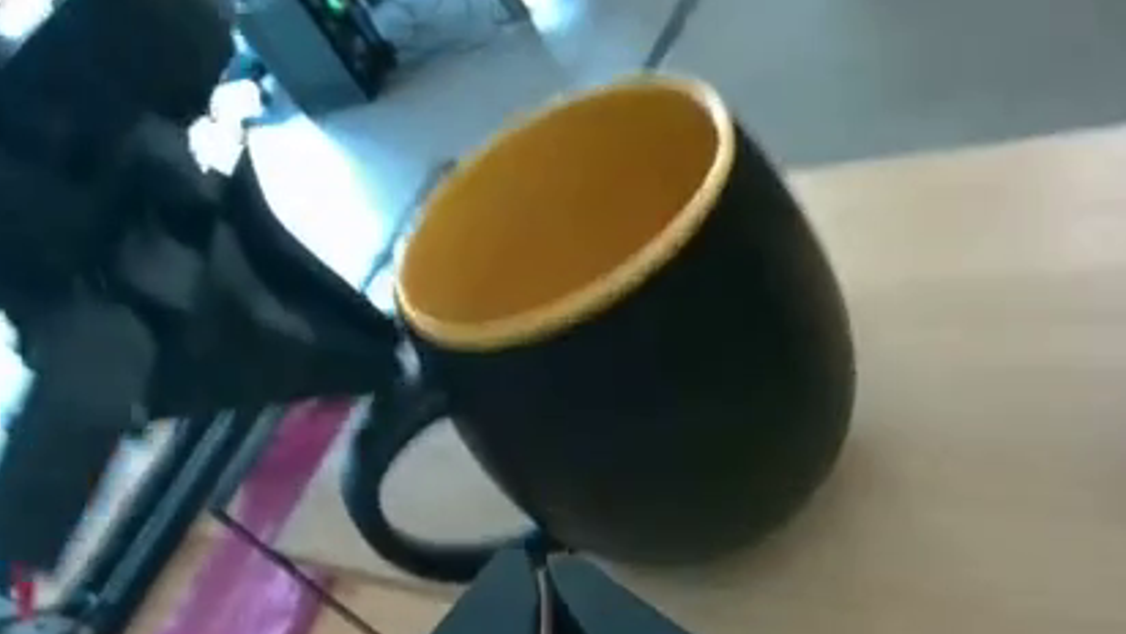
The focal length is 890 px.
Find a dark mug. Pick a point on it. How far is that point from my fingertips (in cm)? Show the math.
Where the fingertips would meet: at (563, 587), depth: about 10.9 cm
Dark mug: at (624, 307), depth: about 17.6 cm
Forward = object depth - fingertip depth = 17.6 - 10.9 = 6.7 cm
Right of the fingertips: about 1.8 cm
Down from the fingertips: about -4.4 cm
Distance = sqrt(forward^2 + right^2 + down^2) = sqrt(6.7^2 + 1.8^2 + (-4.4)^2) = 8.2 cm
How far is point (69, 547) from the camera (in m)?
0.181
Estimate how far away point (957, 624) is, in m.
0.207
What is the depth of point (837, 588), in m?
0.227
